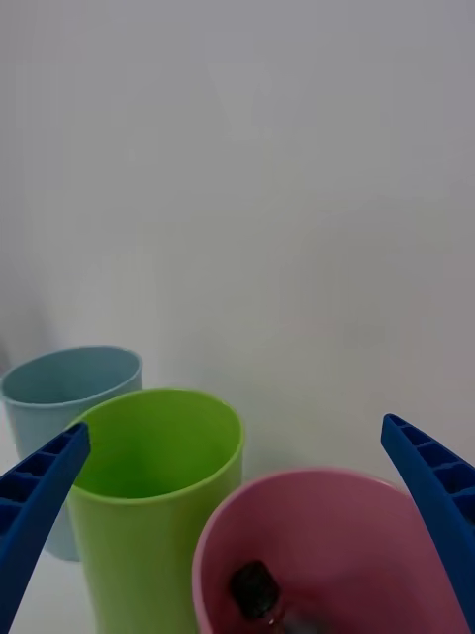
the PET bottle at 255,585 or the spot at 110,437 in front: the PET bottle at 255,585
